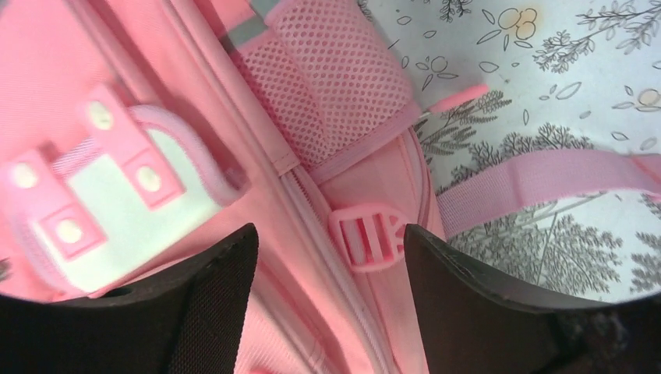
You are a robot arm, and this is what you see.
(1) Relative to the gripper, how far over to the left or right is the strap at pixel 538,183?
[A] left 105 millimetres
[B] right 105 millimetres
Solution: [B] right 105 millimetres
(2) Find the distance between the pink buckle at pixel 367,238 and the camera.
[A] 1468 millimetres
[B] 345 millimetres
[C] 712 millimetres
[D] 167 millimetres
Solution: [D] 167 millimetres
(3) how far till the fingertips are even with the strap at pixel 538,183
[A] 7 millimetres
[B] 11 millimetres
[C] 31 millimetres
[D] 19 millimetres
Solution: [C] 31 millimetres
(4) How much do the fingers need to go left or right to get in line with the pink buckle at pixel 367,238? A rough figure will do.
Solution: Right 17 millimetres
